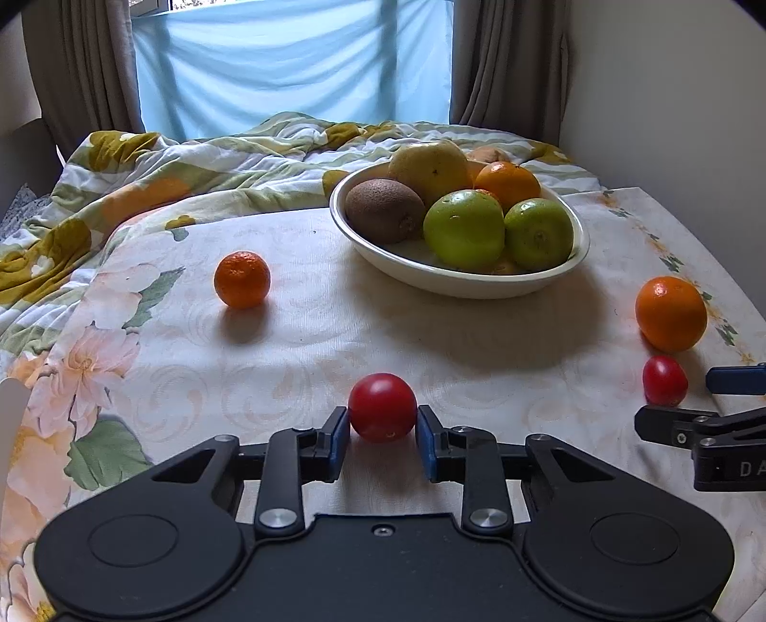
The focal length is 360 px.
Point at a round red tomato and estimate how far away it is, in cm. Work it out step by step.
Location: (383, 407)
Opposite edges: (376, 373), (388, 441)
Span in pixels = √((388 − 376)² + (441 − 373)²) = 69 px
Real span ≈ 2.9 cm
Distance from the camera = focal length × real span ÷ span in pixels = 360 × 2.9 ÷ 69 = 15.1 cm
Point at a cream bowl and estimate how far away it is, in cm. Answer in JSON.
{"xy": [479, 287], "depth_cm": 19.5}
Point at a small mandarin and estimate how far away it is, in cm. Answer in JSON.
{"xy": [242, 279], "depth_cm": 20.2}
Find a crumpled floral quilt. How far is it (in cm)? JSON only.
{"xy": [144, 182], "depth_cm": 64.9}
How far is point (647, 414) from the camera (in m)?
0.139
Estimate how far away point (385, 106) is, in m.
1.272
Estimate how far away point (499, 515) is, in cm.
6.1
